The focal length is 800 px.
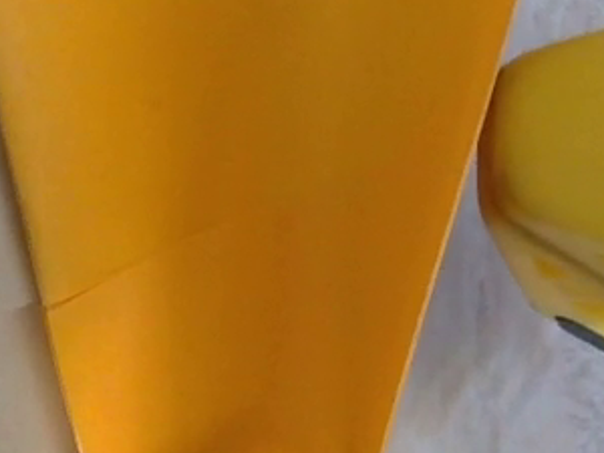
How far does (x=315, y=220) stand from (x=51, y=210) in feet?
0.112

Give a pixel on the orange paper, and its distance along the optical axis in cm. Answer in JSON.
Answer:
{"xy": [246, 93], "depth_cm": 9.7}

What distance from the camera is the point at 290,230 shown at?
10.2cm

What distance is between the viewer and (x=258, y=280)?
101mm

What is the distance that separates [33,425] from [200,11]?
0.157 feet

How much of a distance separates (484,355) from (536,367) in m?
0.045

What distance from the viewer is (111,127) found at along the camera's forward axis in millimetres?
85

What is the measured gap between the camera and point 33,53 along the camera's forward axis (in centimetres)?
7.8

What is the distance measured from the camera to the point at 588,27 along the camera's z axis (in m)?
0.290

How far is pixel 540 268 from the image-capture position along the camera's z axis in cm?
8.0

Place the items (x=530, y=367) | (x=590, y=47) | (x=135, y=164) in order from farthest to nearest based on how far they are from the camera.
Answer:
1. (x=530, y=367)
2. (x=135, y=164)
3. (x=590, y=47)

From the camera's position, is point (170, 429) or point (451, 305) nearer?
point (170, 429)

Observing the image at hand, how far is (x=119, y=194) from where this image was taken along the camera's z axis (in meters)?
0.087

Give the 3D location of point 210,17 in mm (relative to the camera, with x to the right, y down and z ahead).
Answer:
(-10, -24, 92)

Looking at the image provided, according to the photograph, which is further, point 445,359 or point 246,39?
point 445,359

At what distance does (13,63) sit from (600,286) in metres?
0.061

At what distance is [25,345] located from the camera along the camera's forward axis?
78mm

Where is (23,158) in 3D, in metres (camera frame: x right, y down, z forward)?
(-0.027, -0.007, 0.078)
